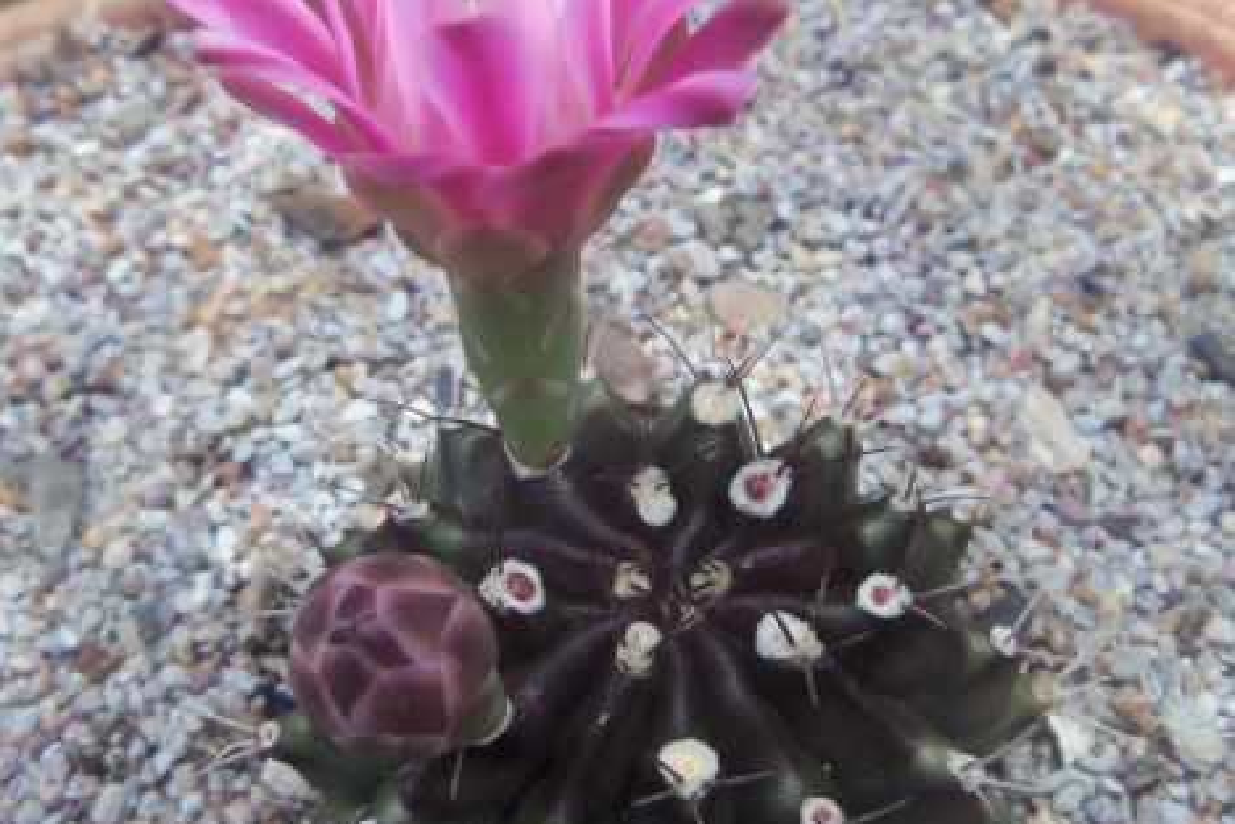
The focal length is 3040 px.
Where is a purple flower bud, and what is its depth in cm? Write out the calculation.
Location: (397, 658)
Edges: (304, 598), (497, 727)
Apparent size = sqrt((497 - 304)**2 + (727 - 598)**2) = 232 px
Real size ~ 1.6 cm
Distance from the camera = focal length * real size / apparent size = 3040 * 1.6 / 232 = 21.0 cm
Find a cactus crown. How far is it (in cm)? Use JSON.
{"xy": [684, 743], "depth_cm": 23.1}
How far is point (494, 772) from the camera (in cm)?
23.6
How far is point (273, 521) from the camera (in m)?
0.301
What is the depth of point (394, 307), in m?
0.323
